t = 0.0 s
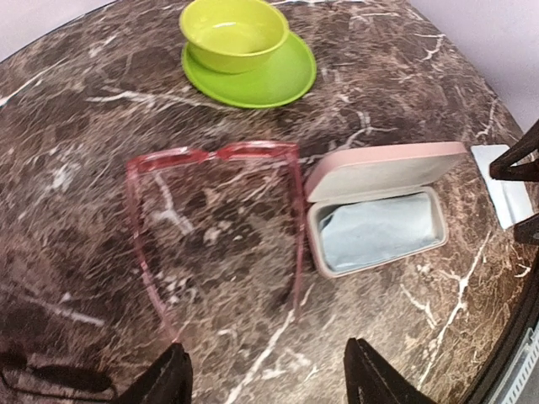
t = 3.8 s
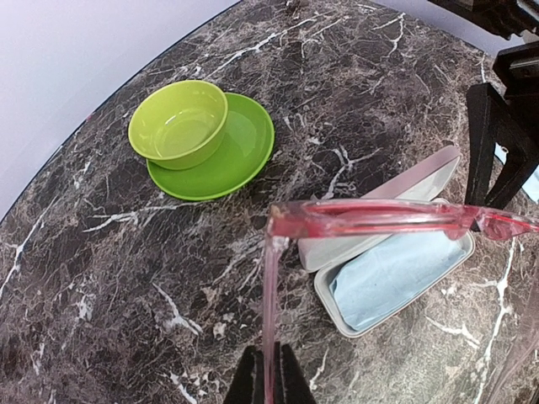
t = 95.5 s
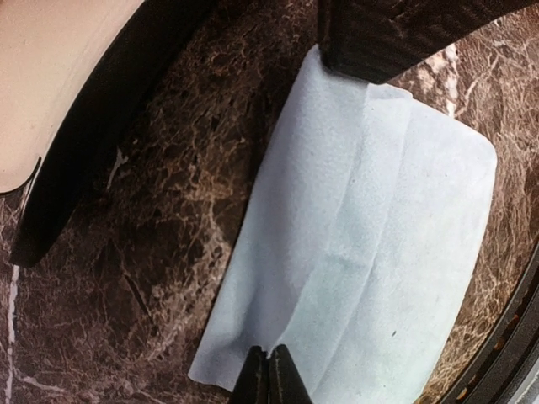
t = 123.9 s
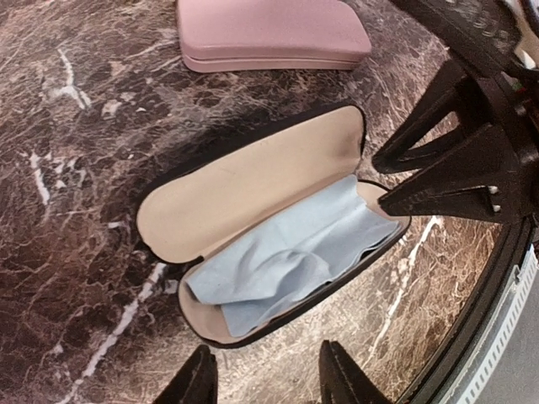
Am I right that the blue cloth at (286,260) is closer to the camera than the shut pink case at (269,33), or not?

yes

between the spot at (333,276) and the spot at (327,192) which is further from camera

spot at (327,192)

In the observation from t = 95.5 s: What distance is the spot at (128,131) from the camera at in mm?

102

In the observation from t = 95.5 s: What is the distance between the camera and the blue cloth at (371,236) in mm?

100

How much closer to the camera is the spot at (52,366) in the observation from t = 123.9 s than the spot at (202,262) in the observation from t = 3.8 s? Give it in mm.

141

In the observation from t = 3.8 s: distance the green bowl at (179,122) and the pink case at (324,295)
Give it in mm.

255

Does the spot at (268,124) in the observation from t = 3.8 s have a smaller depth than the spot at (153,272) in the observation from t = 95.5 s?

no

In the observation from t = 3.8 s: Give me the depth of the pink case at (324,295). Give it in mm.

239

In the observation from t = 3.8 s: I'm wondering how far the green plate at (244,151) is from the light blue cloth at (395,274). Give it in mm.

202

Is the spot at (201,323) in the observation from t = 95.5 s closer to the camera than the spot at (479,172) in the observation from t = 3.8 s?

yes

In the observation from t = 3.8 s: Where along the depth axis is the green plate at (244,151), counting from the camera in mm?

316

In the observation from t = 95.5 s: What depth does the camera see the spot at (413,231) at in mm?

100

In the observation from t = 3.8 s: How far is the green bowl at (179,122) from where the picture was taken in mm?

334

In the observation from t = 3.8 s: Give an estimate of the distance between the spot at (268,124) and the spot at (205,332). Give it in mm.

227

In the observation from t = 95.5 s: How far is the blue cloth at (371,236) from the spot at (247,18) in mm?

99

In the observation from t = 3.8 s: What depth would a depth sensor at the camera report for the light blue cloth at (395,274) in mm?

244

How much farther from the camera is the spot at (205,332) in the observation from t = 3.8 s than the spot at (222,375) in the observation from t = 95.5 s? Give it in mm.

147

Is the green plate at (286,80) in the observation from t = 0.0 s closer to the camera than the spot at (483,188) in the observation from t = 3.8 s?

no

